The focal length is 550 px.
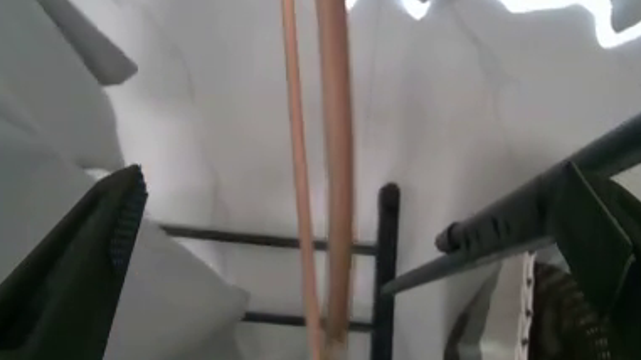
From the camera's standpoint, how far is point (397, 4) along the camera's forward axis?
3.844 feet

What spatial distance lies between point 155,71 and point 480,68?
0.680m

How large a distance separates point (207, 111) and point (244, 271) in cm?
33.5

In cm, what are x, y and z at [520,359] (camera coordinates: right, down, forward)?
(21.6, 19.3, 57.7)

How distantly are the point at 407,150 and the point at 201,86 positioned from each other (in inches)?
17.50

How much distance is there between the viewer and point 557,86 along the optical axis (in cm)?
115.0

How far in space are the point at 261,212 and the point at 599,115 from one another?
0.734m

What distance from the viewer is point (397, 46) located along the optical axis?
1.151 metres

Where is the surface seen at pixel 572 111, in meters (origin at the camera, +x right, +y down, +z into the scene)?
(0.530, -0.143, 1.139)

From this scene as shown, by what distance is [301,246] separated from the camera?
1.017m

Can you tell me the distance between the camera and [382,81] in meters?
1.133

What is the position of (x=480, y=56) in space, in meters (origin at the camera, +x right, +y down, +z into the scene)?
(0.340, -0.262, 1.155)

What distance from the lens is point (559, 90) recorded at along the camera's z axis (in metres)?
1.149

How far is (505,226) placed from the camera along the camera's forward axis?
0.417m

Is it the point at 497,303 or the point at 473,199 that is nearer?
the point at 497,303

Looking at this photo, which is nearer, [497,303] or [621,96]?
[497,303]

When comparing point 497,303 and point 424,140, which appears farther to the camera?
point 424,140

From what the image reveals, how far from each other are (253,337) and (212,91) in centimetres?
50.0

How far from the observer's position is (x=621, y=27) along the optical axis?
1.179 metres

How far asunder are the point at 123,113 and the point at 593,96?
3.219 ft

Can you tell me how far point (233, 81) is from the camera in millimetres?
1123
